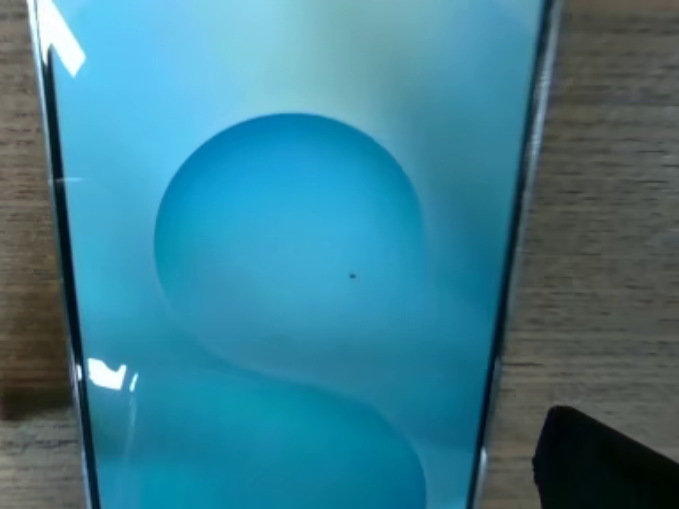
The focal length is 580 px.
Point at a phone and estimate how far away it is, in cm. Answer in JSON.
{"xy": [293, 64], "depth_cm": 8.4}
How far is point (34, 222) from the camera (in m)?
0.10
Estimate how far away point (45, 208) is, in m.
0.09
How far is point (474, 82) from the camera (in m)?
0.09
